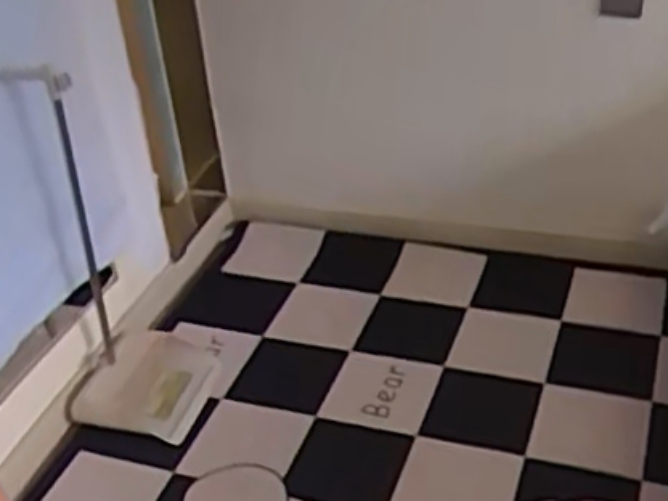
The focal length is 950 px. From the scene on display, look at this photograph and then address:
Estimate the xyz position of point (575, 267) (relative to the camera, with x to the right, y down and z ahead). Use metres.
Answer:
(0.558, 0.039, 2.194)

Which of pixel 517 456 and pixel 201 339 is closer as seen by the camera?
pixel 517 456

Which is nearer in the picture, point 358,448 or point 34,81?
point 34,81

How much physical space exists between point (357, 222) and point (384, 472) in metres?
0.787

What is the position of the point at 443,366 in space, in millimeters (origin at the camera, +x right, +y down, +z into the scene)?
(234, 248, 2024)

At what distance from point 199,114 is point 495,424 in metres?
1.129

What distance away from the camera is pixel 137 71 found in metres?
2.148

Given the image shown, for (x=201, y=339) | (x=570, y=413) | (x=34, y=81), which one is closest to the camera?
(x=34, y=81)

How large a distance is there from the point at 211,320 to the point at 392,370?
1.548ft

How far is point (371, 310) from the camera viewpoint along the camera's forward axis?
7.280 feet

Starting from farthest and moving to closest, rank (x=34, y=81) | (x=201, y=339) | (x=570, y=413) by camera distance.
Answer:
(x=201, y=339)
(x=570, y=413)
(x=34, y=81)

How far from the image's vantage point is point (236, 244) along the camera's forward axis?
247.3 centimetres

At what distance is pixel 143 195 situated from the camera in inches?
87.75

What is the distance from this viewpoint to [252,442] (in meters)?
1.937

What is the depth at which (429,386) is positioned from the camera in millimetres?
2006

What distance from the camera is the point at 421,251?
7.893ft

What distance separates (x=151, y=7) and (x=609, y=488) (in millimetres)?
1513

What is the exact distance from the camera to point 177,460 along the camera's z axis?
1930mm

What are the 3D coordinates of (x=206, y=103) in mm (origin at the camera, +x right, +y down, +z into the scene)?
(-332, -382, 2472)

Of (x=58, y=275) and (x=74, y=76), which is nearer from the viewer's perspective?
(x=74, y=76)

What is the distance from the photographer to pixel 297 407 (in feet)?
6.646

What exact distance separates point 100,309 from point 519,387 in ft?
2.955

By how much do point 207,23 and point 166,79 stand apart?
0.584 feet
